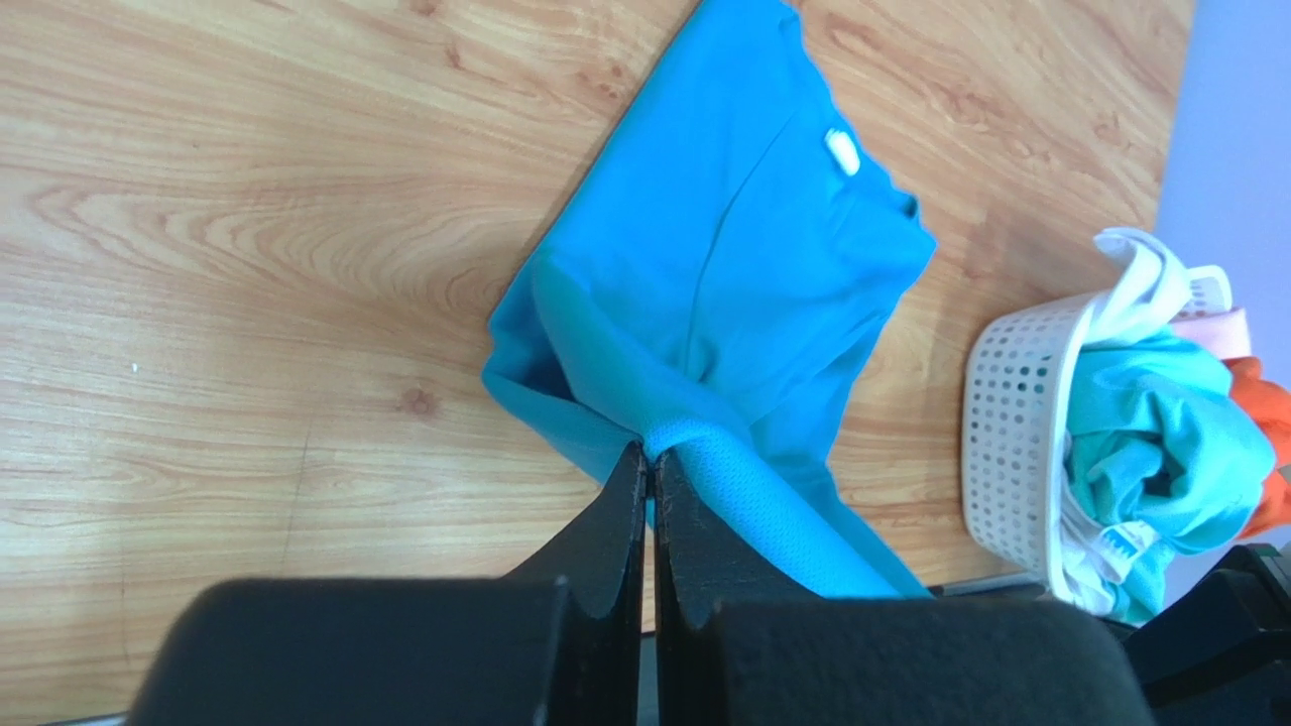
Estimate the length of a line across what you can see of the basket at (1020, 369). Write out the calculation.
Physical size ~ 19.4 cm
Opposite edges: (1011, 562), (1034, 306)
Size in the image = sqrt((1034 - 1011)**2 + (562 - 306)**2) = 257 px
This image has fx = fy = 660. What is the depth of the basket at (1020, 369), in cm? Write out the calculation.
Distance from the camera = focal length * physical size / size in the image = 660 * 19.4 / 257 = 49.8 cm
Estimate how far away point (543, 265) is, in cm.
27.9
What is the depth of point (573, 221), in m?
0.30
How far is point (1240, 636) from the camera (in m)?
0.20
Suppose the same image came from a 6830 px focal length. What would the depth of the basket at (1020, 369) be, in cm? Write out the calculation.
Distance from the camera = focal length * physical size / size in the image = 6830 * 19.4 / 257 = 515.6 cm
